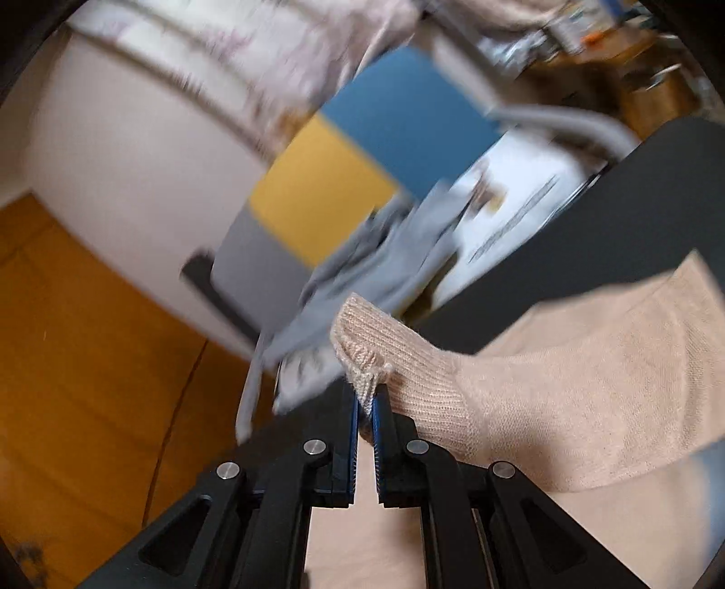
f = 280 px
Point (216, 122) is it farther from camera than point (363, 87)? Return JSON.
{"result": true}
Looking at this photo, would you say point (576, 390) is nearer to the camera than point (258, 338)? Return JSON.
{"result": true}
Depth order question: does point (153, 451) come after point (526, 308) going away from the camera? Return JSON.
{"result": true}
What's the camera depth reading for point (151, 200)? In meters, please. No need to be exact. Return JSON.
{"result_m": 0.95}
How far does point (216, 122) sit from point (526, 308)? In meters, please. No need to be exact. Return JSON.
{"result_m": 1.19}
